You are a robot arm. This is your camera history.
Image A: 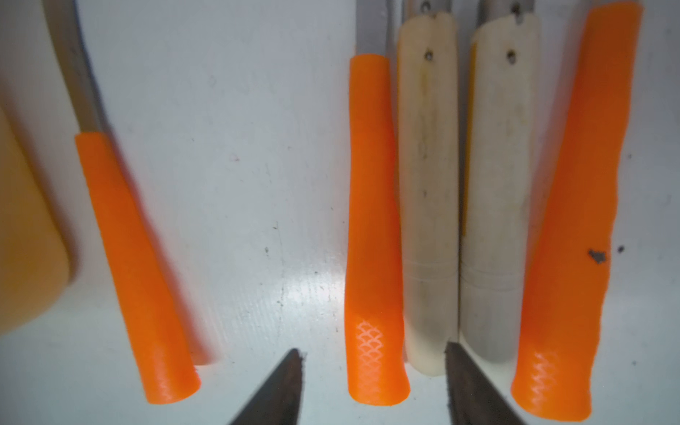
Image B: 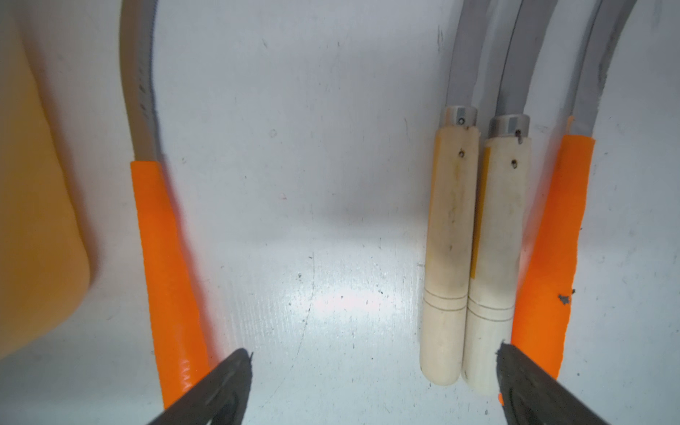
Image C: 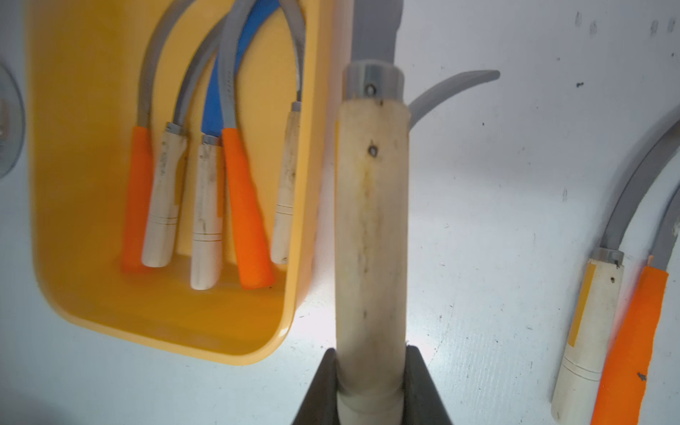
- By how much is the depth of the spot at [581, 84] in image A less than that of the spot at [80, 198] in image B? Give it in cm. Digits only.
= 7
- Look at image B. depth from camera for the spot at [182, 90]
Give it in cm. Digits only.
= 13
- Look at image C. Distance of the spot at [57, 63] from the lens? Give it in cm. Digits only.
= 22
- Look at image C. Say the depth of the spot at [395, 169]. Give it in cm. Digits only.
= 6
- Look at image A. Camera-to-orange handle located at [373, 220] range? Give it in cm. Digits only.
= 10
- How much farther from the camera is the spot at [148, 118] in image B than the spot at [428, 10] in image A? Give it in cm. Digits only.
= 6
